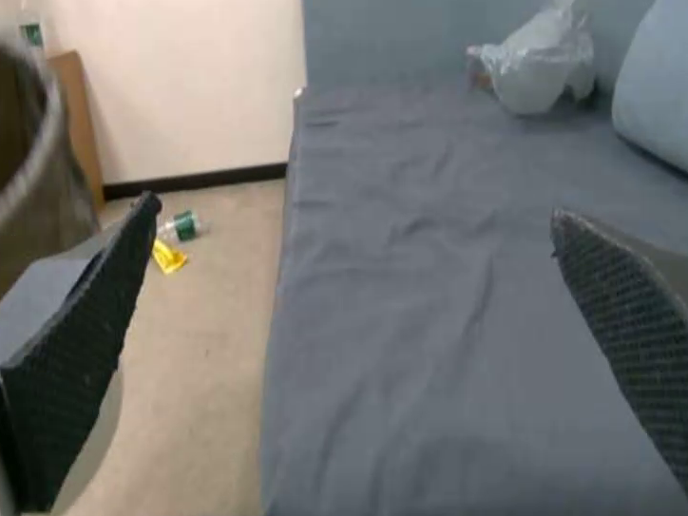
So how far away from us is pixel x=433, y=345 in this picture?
15.5 in

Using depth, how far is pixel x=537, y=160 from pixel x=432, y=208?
9.3 in

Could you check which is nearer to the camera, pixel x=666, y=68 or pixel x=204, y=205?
pixel x=666, y=68

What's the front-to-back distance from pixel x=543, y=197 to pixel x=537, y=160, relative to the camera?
4.5 in

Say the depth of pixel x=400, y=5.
55.8 in

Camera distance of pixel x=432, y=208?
24.2 in

